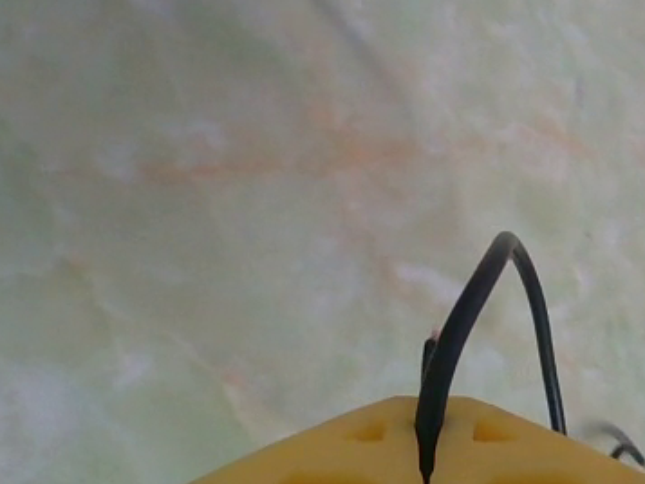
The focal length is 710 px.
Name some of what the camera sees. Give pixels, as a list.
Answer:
- black cable (474, 306)

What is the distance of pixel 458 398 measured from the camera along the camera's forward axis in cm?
9.0

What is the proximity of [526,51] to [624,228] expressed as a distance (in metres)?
0.079

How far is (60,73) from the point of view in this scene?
14.9cm

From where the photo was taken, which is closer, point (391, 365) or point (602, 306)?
point (391, 365)

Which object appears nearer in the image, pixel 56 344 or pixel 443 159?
pixel 56 344

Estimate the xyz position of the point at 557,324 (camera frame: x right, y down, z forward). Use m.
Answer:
(0.078, 0.028, 0.232)

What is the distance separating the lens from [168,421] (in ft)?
0.549

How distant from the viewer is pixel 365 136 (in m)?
0.188

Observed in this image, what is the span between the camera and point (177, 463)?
0.169 m

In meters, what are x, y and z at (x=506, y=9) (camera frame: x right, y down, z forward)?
(0.057, -0.072, 0.211)

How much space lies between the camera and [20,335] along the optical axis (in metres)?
0.150

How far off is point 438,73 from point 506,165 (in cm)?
3.8

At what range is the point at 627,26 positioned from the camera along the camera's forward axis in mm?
243

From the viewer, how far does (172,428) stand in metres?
0.168

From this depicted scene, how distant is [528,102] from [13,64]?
146 millimetres

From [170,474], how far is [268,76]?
9.3cm

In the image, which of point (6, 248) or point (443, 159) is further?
point (443, 159)
